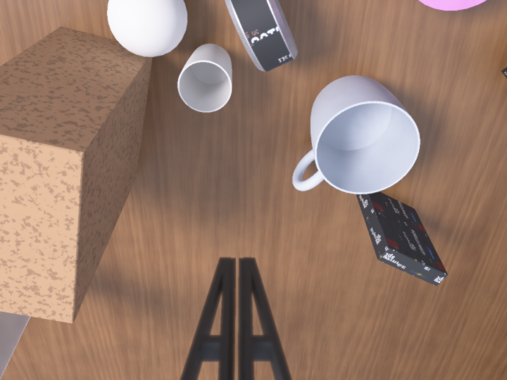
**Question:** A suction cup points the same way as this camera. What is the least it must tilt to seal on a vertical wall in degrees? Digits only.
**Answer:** 57

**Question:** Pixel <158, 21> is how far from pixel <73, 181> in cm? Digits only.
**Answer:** 16

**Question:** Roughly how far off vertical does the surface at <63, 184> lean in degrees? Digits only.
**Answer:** 90

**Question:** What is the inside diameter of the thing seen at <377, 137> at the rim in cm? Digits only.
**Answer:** 9

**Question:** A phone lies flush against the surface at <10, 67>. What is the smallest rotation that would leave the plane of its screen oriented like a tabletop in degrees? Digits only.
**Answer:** 90

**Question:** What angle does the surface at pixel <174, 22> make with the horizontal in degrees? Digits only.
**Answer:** 51

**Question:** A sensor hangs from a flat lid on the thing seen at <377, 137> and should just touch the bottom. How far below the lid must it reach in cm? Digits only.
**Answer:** 8

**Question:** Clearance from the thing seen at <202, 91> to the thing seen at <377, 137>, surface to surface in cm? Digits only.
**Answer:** 8

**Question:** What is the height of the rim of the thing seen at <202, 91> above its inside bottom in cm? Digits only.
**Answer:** 6

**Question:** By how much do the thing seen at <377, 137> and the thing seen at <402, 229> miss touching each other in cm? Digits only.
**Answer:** 4

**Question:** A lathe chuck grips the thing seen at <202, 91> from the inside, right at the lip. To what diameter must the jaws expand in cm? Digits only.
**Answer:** 4

